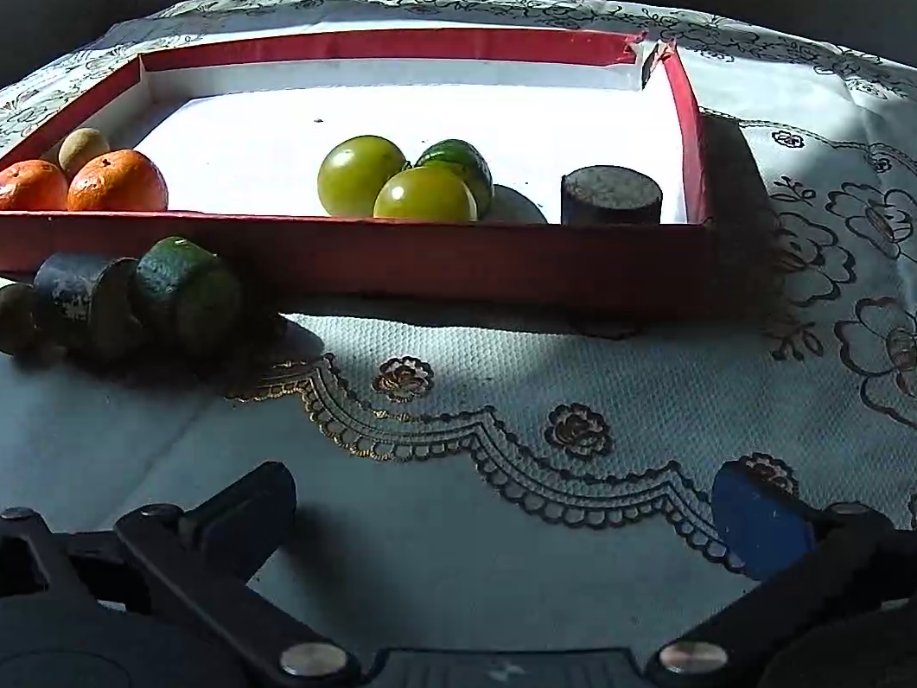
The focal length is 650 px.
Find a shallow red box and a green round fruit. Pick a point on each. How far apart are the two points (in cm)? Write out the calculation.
Shallow red box: at (628, 271), depth ~ 19.4 cm
Green round fruit: at (431, 193), depth ~ 20.5 cm
Gap across the image ~ 6.6 cm
Depth gap = 20.5 - 19.4 = 1.1 cm
Distance = sqrt(gap across the image**2 + depth gap**2) = sqrt(6.6**2 + 1.1**2) = 6.7 cm
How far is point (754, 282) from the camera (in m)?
0.22
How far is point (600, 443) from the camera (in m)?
0.17
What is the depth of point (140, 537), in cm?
7.8
